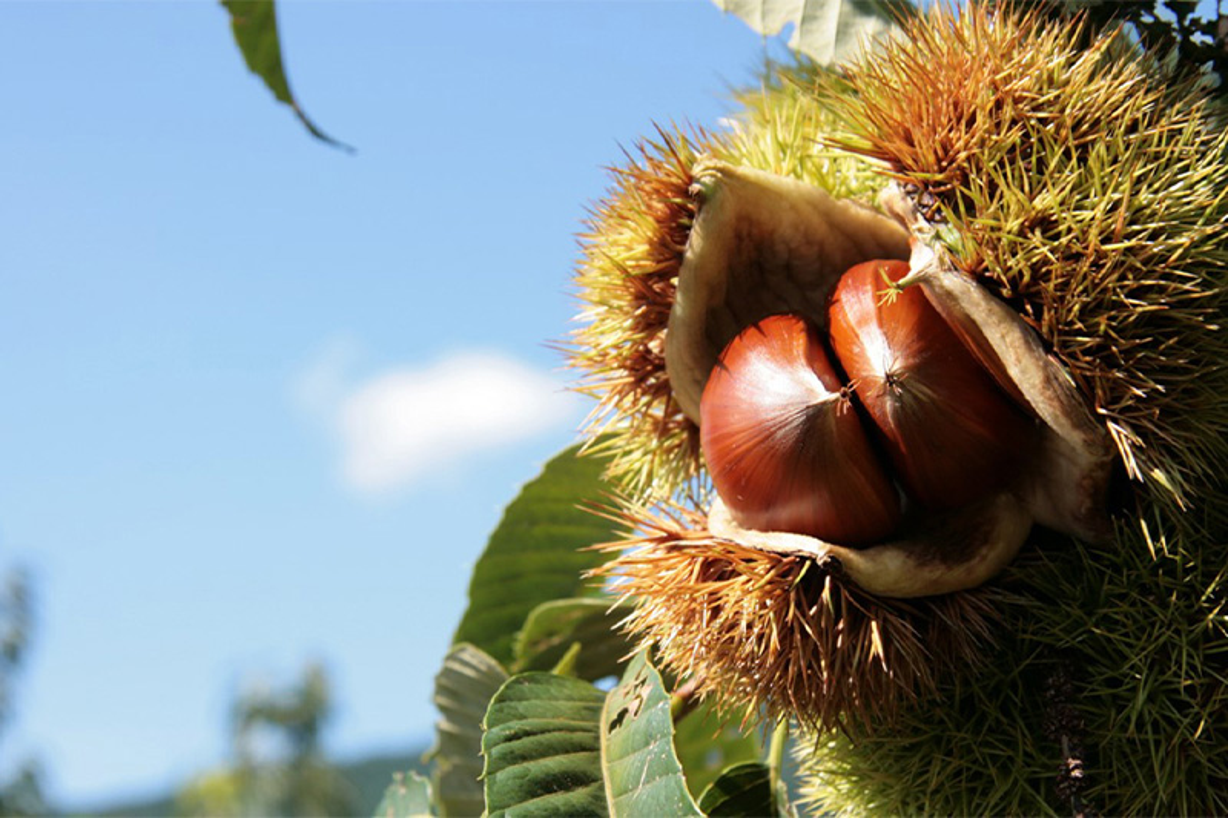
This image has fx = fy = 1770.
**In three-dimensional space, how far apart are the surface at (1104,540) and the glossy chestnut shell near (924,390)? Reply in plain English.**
Best guess: 2.5 cm.

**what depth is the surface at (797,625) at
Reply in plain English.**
It's roughly 19.3 cm from the lens.

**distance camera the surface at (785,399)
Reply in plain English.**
It's about 19.7 cm away.

